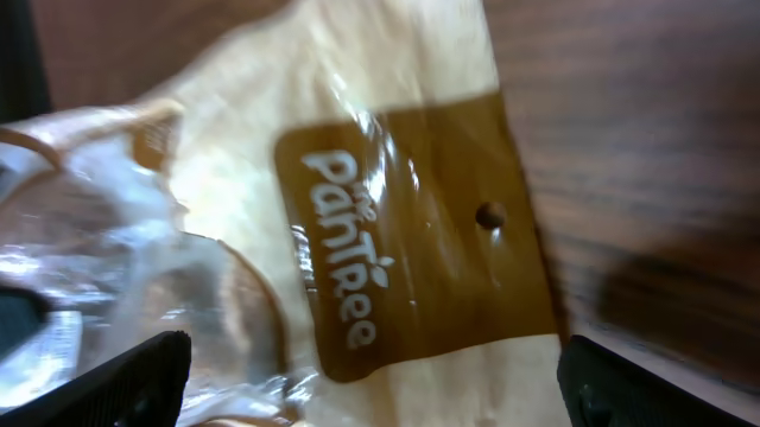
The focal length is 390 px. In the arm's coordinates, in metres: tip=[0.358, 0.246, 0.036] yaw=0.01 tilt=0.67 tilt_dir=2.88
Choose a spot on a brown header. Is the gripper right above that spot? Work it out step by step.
Brown header: at (398, 250)
Where the gripper would land: (438, 304)
Offset right in the image ≈ -0.014 m
Offset up in the image ≈ 0.015 m
Image right, in the arm's axes = (cos(yaw), sin(yaw)) = (cos(0.01), sin(0.01)) = (1.000, 0.010)
Image up, in the arm's axes = (-sin(yaw), cos(yaw)) = (-0.010, 1.000)
Move = offset right · image right + offset up · image up = -0.014 · (1.000, 0.010) + 0.015 · (-0.010, 1.000) = (-0.014, 0.015) m
Target = tip + move = (0.358, 0.246) + (-0.014, 0.015) = (0.344, 0.261) m
Length of the move = √((-0.014)² + 0.015²) = 0.021 m
Lined up (within 0.02 m)? 0.021 ≥ 0.02, so no
